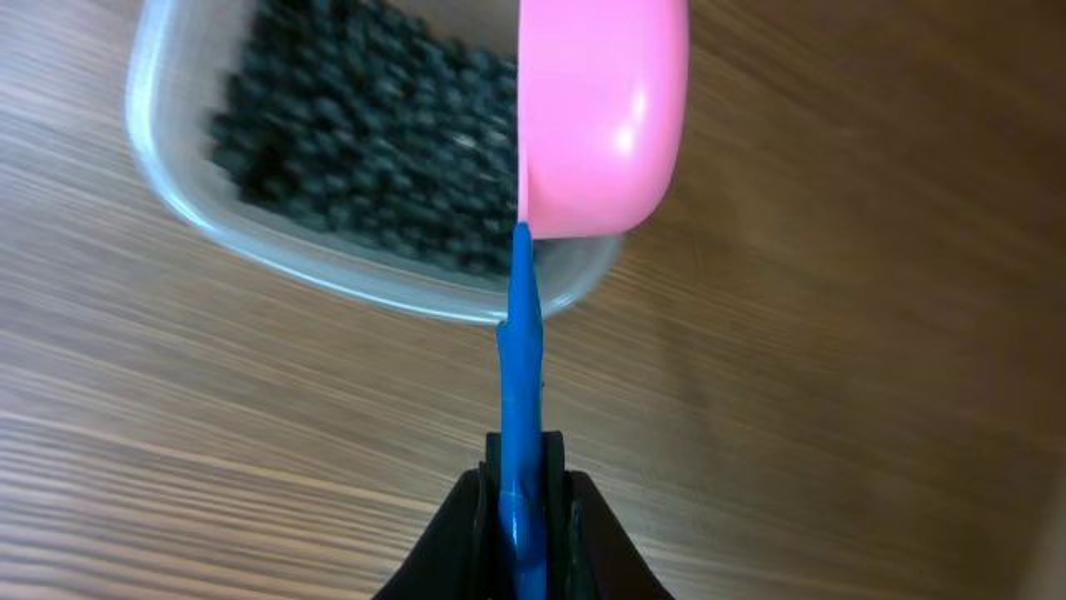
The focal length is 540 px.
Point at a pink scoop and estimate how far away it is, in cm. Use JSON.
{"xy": [602, 47], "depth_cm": 11.0}
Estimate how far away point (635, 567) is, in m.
0.062
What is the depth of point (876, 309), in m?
0.316
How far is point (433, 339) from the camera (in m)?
0.257
